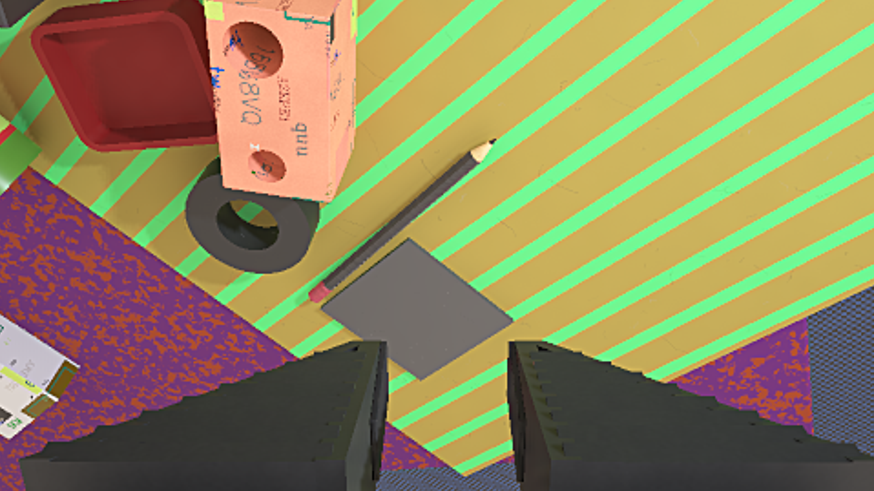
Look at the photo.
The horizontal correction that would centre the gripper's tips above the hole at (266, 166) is 14 centimeters.
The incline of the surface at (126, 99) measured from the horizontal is 0°.
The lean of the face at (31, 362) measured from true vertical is 0°.
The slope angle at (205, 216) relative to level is 0°.
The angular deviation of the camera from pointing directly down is 41°.
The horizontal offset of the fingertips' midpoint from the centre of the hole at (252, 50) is 11 centimeters.
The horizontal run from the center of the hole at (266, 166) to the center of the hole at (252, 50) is 5 centimeters.
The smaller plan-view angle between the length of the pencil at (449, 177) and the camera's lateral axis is 50°.
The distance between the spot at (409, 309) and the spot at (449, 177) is 10 centimeters.
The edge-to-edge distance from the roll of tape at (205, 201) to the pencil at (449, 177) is 2 centimeters.
